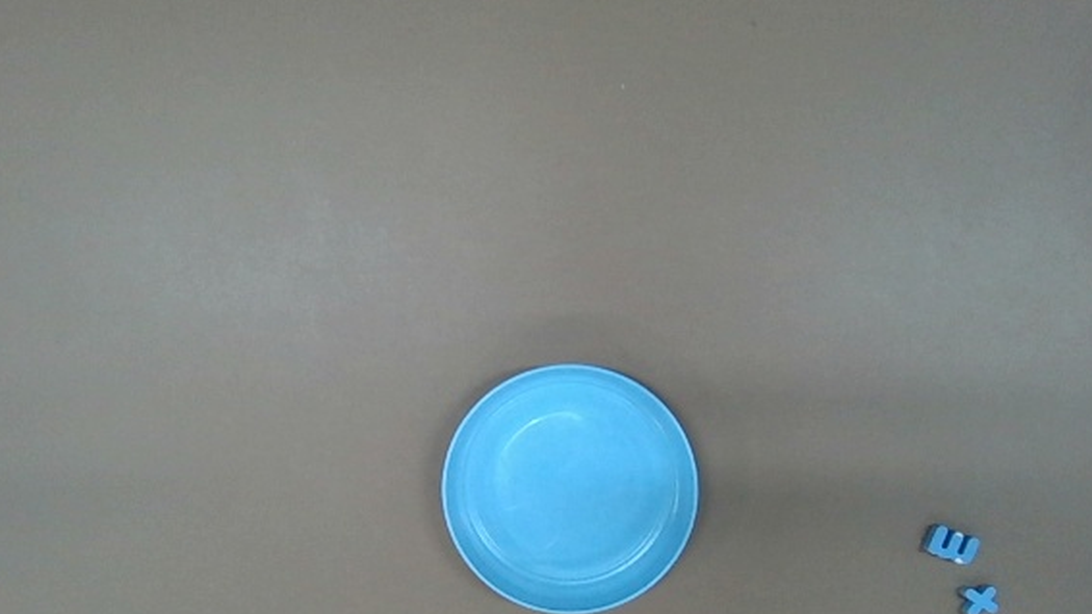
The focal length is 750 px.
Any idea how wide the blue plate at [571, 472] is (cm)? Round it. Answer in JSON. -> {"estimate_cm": 20}
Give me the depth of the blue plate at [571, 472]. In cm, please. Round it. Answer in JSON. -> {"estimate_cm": 60}
